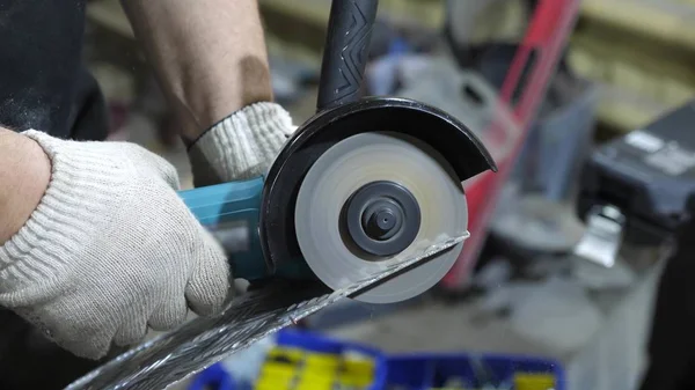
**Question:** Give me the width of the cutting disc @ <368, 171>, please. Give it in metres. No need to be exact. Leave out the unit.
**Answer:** 0.12

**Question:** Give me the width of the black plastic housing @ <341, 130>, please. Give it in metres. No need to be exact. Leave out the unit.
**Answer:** 0.14

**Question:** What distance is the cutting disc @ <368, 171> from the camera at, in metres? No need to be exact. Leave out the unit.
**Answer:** 0.73

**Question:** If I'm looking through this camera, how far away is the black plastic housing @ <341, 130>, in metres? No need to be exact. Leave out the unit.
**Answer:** 0.72

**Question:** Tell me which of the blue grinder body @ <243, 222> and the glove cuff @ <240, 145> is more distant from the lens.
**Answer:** glove cuff

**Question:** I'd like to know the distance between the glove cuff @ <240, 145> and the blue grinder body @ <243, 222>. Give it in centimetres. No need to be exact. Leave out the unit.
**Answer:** 15

